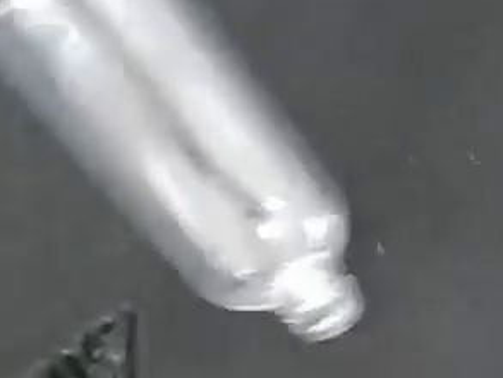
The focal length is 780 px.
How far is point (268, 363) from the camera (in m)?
0.225
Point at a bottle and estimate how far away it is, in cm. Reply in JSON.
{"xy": [98, 35], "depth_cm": 18.7}
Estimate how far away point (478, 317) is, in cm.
23.0
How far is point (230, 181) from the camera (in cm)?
20.0
